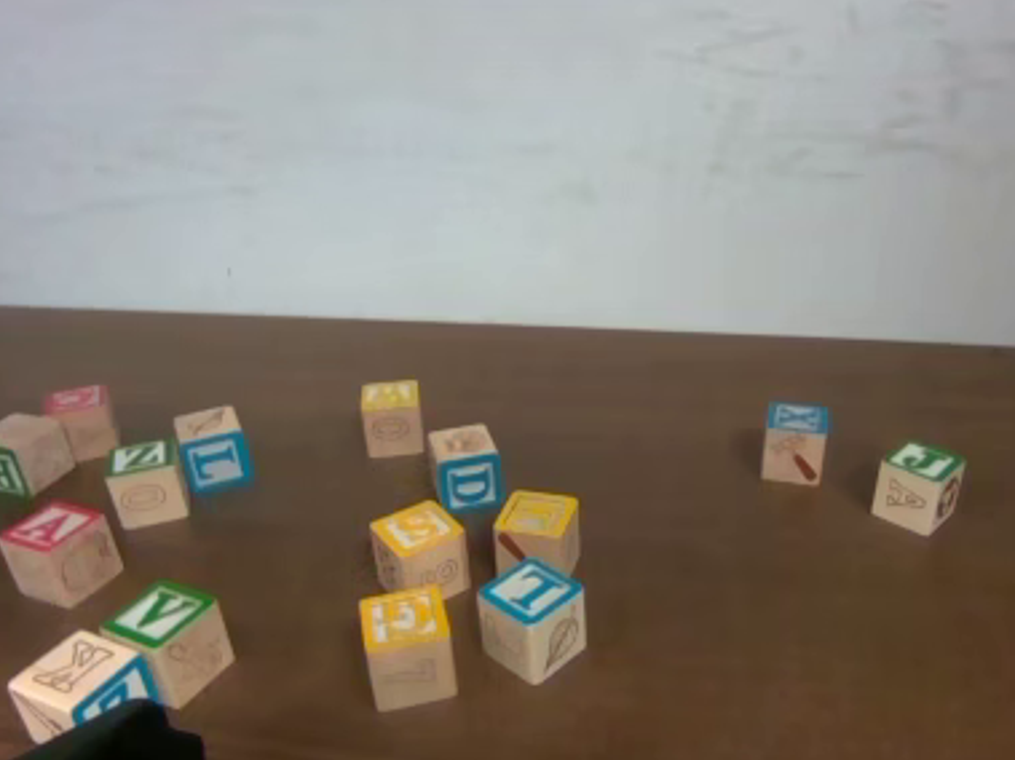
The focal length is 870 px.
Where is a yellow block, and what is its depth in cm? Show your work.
Location: (403, 616)
Edges: (361, 626), (443, 611)
Size in the image = √((443 - 361)² + (626 - 611)²) = 83 px
Actual size ≈ 3.0 cm
Depth = focal length · actual size / size in the image = 870 · 3.0 / 83 = 31.4 cm
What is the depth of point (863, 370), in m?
0.578
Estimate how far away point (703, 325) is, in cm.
62.5
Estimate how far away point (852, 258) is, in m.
0.588
